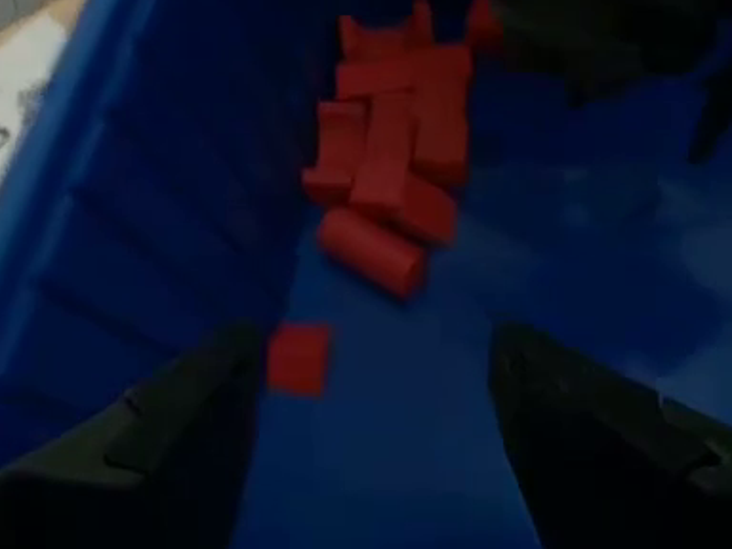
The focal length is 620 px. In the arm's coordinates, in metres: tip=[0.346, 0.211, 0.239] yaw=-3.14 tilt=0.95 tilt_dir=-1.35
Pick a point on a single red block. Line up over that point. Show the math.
Single red block: at (298, 359)
Spot straight below the gripper: (486, 520)
Gap right in the image ≈ -0.091 m
Gap up in the image ≈ 0.085 m
Image right, in the arm's axes = (cos(yaw), sin(yaw)) = (cos(-3.14), sin(-3.14)) = (-1.000, -0.002)
Image up, in the arm's axes = (-sin(yaw), cos(yaw)) = (0.002, -1.000)
Move = gap right × image right + gap up × image up = -0.091 × (-1.000, -0.002) + 0.085 × (0.002, -1.000) = (0.091, -0.085) m
Target = tip + move = (0.346, 0.211) + (0.091, -0.085) = (0.437, 0.126) m
Length of the move = √(0.091² + (-0.085)²) = 0.125 m
Lined up before the move (within 0.02 m)? 0.125 ≥ 0.02, so no
